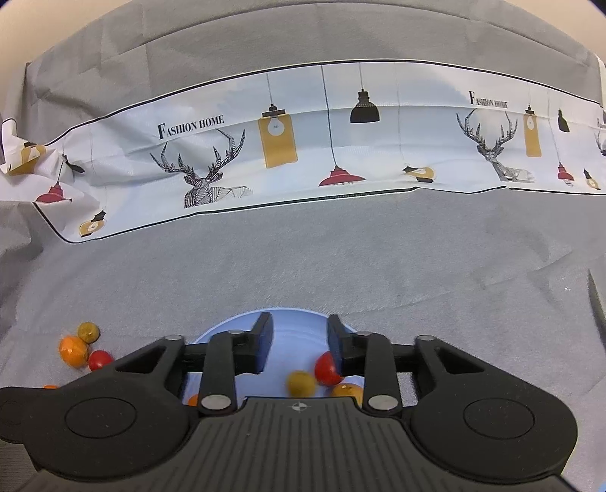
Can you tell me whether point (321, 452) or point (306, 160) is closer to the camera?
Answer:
point (321, 452)
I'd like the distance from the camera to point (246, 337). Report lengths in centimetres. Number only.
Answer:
10.4
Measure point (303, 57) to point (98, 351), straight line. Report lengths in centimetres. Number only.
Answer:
54.1
